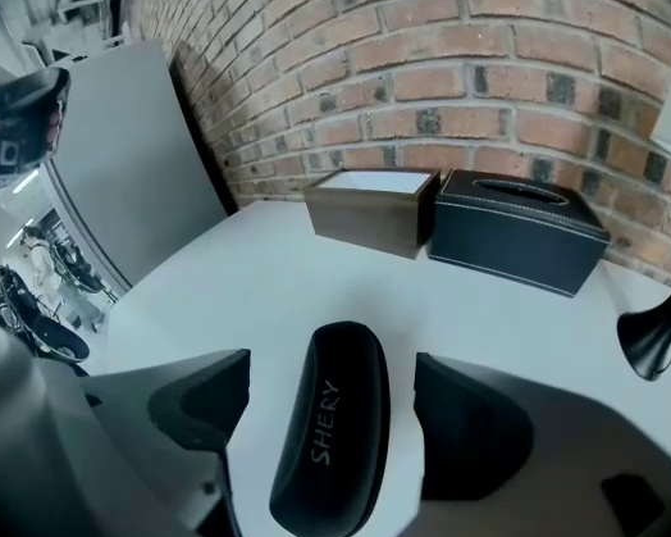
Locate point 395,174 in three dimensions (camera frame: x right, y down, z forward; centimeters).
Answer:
(10.7, -16.7, 31.5)

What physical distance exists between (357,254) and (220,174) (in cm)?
82.4

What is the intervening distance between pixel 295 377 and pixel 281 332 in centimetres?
6.2

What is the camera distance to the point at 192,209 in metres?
0.661

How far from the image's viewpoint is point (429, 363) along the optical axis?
72mm

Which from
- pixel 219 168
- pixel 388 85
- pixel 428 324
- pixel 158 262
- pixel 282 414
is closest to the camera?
pixel 282 414

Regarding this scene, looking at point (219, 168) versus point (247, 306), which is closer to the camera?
point (247, 306)

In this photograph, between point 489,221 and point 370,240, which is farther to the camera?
point 370,240

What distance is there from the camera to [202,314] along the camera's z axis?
0.282 meters

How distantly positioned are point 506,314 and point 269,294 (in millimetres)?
311

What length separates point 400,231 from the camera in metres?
0.251

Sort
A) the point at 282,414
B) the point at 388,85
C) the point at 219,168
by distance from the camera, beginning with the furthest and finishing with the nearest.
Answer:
the point at 219,168 → the point at 388,85 → the point at 282,414

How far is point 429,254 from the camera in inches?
10.00

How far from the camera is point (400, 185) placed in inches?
12.10

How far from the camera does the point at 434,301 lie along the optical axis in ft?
0.688

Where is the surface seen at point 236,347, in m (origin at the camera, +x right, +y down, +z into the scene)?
(-0.127, 0.103, 0.223)

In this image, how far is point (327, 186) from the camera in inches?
13.33

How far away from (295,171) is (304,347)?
455 mm

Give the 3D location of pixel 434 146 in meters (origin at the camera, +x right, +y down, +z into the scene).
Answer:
(0.162, -0.197, 0.260)

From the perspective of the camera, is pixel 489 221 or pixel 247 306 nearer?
pixel 489 221

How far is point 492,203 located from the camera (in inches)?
6.44

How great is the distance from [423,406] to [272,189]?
0.667 meters

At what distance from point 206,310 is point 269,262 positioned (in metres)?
0.140
